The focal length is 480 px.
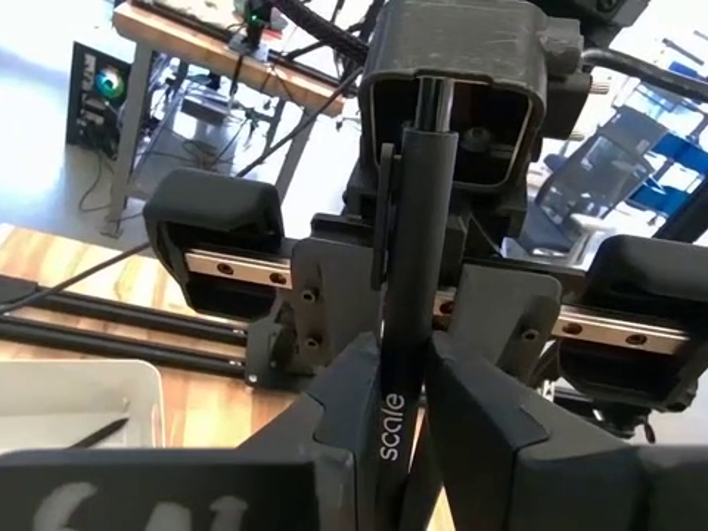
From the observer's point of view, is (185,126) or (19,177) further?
(185,126)

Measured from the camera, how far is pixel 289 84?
155.3cm

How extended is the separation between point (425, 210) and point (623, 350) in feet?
0.392

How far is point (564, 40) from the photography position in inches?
4.59

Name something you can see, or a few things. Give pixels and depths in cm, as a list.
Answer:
- black pen (412, 266): 9.4 cm

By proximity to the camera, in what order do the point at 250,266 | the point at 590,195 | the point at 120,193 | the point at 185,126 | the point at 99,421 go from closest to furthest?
1. the point at 250,266
2. the point at 99,421
3. the point at 120,193
4. the point at 185,126
5. the point at 590,195

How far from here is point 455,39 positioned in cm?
8.5

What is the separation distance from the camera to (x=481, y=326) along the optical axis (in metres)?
0.135

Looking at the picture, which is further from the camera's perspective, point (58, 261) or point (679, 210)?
point (58, 261)

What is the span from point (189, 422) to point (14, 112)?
89.67 inches

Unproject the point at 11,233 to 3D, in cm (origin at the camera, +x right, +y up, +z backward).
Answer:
(-44.9, 4.2, -62.2)

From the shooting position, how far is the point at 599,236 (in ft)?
8.840

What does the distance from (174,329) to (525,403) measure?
593mm

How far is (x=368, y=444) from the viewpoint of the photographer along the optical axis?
0.070 m

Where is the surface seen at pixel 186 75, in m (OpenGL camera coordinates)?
(-0.916, 1.037, -2.616)

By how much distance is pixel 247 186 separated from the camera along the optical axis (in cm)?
15.5

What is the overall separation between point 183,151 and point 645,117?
3.190 m

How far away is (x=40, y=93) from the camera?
7.695ft
